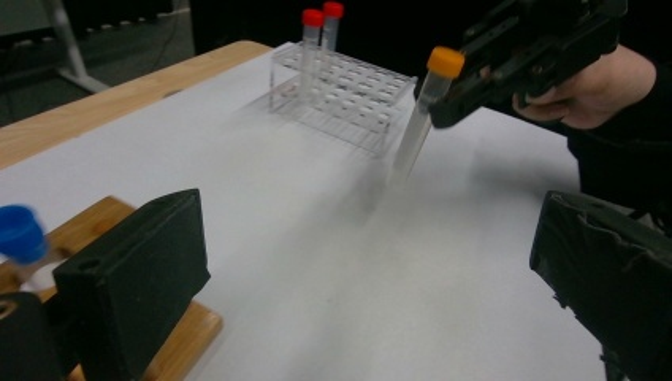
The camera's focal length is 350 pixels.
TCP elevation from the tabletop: 14.7cm.
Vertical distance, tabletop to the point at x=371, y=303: 0.0cm.
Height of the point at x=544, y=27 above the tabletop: 17.7cm.
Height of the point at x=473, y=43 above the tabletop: 15.6cm.
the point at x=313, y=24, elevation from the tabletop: 11.6cm.
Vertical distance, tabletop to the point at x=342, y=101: 5.0cm.
